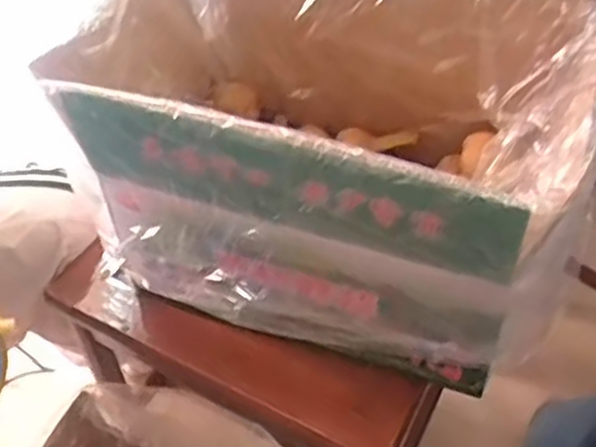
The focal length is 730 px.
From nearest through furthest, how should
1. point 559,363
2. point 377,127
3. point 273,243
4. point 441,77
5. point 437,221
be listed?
1. point 437,221
2. point 273,243
3. point 441,77
4. point 377,127
5. point 559,363

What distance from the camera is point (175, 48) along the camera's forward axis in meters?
0.684

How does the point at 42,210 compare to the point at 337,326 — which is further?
the point at 42,210

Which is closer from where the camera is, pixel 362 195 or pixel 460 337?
pixel 362 195

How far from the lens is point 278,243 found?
59.0cm

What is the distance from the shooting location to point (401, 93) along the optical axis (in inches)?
27.31

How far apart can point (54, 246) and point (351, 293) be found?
0.315 metres

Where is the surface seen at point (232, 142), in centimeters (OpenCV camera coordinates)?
(-4.7, -5.8, 51.9)

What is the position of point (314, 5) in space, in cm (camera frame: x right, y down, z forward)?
(1.5, -20.3, 67.1)

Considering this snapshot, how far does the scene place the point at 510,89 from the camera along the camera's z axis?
0.633 m

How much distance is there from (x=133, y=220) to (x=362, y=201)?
0.752 ft

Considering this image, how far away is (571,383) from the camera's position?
101.7cm

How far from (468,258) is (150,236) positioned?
28.3 cm

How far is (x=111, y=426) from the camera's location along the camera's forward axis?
0.812m

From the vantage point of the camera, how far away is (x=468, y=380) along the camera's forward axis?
64.7 centimetres

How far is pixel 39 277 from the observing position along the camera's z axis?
0.736m

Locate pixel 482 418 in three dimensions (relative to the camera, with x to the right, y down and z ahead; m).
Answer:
(0.247, 0.261, 0.976)

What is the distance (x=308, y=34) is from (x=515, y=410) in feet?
1.957

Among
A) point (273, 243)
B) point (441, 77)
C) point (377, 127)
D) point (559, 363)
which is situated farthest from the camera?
point (559, 363)

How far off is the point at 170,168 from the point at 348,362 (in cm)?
25.8

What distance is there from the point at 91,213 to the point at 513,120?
42.0 cm

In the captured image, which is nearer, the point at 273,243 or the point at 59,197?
the point at 273,243

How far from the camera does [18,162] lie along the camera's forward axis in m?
0.783
